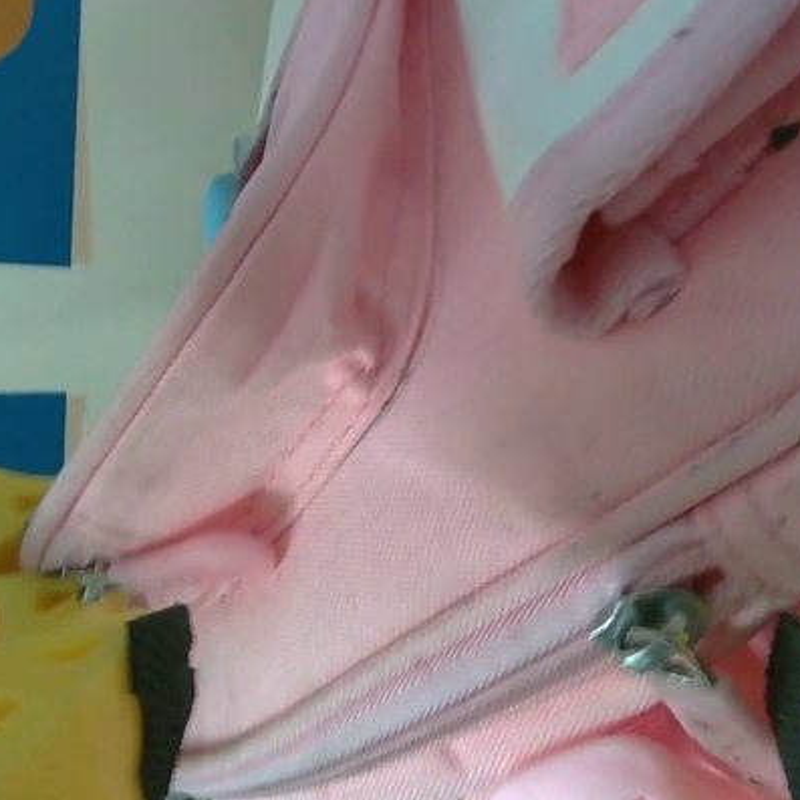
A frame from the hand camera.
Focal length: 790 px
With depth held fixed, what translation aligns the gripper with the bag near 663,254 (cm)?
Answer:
Pointing the fingers straight at the bag near 663,254 calls for a shift of 1.9 cm right and 4.5 cm up.
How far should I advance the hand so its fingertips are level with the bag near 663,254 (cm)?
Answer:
In the pointing direction, the distance still to close between the jaws and the bag near 663,254 is 1.2 cm.
